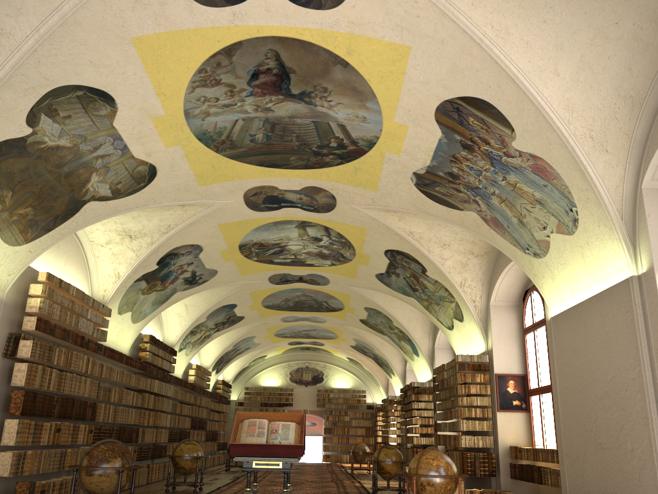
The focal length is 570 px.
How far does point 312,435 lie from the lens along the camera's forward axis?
4201cm

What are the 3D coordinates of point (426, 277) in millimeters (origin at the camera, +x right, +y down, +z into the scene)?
(2960, 578, 17207)

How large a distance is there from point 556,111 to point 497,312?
28.2ft

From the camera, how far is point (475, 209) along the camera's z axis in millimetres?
12044

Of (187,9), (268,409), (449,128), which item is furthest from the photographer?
(268,409)

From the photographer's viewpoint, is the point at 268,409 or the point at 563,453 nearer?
the point at 563,453

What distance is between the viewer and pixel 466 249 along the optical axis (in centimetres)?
1547

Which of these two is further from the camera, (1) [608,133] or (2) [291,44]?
(2) [291,44]

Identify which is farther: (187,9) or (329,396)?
(329,396)

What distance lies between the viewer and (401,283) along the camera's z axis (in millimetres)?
19138

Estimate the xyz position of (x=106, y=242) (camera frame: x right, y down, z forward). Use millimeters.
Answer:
(-6021, -421, 15407)

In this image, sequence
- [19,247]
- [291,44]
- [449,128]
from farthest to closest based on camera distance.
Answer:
[19,247], [449,128], [291,44]

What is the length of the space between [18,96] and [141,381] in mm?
11974

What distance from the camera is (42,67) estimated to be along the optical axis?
8.44 metres

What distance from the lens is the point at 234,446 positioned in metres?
9.64

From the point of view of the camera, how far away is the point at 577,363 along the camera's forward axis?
405 inches

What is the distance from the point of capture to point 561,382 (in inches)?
433

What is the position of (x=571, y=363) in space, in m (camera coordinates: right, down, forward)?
(4.50, 1.94, 10.56)

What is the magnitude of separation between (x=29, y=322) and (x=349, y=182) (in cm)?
759

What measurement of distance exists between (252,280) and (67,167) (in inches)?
461

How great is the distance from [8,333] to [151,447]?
383 inches

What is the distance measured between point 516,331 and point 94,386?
11.4 metres

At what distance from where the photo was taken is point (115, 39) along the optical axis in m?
8.49
